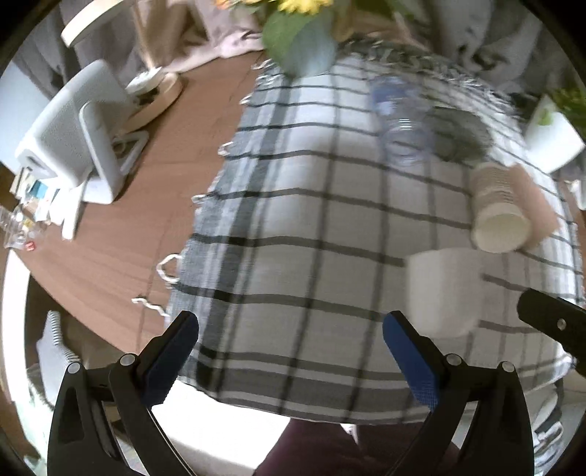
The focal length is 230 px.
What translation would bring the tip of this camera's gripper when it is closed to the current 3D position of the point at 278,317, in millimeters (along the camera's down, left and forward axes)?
(24, 10, 57)

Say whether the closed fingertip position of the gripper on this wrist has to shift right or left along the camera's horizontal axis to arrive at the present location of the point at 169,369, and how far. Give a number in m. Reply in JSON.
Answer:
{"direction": "left", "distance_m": 0.048}

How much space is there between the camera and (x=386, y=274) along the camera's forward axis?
19.2 cm

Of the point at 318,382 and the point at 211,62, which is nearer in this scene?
the point at 318,382

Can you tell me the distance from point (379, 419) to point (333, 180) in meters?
0.243

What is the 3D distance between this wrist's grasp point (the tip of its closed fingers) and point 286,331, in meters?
0.064

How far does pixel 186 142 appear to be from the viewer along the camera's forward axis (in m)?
0.274

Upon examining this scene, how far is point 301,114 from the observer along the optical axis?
0.866ft

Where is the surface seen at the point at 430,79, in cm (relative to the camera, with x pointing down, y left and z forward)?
(-35.1, -29.1, 29.8)

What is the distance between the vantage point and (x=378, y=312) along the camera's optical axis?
18.2 cm

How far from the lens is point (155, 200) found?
24.6cm

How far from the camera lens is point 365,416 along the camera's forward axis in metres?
0.151

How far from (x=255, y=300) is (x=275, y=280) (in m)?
0.025

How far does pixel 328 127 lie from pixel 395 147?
8.9cm

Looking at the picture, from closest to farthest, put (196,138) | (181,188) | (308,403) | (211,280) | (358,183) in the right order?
(308,403), (211,280), (358,183), (181,188), (196,138)

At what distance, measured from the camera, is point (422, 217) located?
207 millimetres

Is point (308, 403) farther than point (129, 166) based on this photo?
No

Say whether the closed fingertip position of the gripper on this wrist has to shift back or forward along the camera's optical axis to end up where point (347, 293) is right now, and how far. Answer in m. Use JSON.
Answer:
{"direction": "forward", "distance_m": 0.059}

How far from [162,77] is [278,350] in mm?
527

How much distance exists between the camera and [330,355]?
174mm

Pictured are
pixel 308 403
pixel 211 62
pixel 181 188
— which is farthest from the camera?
pixel 211 62

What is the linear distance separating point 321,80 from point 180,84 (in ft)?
0.911

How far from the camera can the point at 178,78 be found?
0.311 meters

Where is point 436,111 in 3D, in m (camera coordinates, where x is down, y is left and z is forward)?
(-0.182, -0.193, 0.209)

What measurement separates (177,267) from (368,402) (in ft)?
0.742

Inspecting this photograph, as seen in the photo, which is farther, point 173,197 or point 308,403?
point 173,197

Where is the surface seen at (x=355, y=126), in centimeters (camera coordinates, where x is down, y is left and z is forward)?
(-15.8, -8.4, 25.2)
